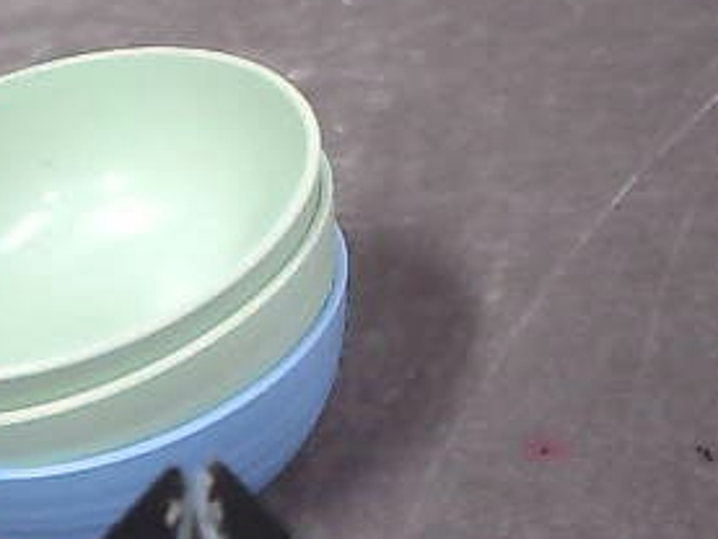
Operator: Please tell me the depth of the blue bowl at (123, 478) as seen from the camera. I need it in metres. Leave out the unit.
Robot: 0.249
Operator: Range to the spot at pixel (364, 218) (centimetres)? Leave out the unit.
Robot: 41.5
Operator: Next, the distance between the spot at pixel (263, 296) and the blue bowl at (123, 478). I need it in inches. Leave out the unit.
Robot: 2.0
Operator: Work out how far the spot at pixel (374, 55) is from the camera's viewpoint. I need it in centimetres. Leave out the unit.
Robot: 52.6
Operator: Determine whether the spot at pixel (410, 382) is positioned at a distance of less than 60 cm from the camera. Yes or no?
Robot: Yes
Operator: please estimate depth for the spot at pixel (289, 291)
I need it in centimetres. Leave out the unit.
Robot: 26.0
